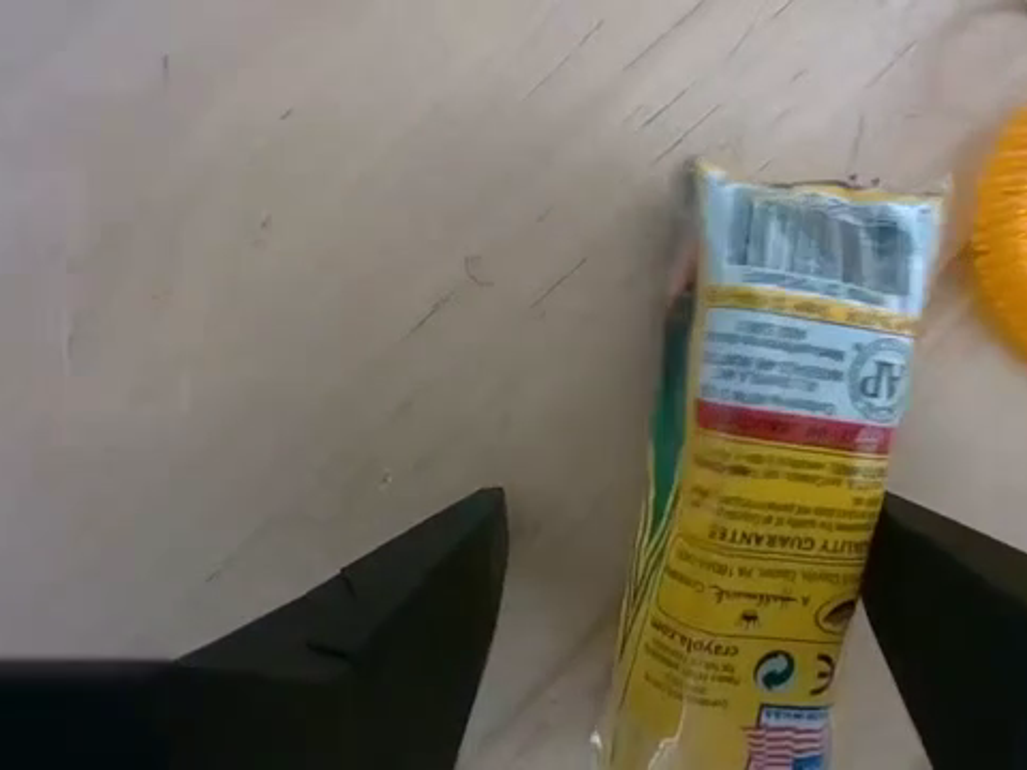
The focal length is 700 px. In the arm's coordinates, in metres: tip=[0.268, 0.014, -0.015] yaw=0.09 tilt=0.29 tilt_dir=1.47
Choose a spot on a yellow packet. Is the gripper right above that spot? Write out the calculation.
Yellow packet: pixel (773, 493)
Spot straight below the gripper: (684, 512)
Error right in the picture ~ 0.008 m
Error up in the picture ~ 0.007 m
Picture right, in the arm's axes = (cos(yaw), sin(yaw)) = (cos(0.09), sin(0.09)) = (0.996, 0.090)
Picture up, in the arm's axes = (-sin(yaw), cos(yaw)) = (-0.090, 0.996)
Move = error right * picture right + error up * picture up = 0.008 * (0.996, 0.090) + 0.007 * (-0.090, 0.996) = (0.007, 0.008) m
Target = tip + move = (0.268, 0.014) + (0.007, 0.008) = (0.275, 0.022) m
Length of the move = sqrt(0.007**2 + 0.008**2) = 0.011 m
Lined up (within 0.02 m)? 0.011 < 0.02, so yes
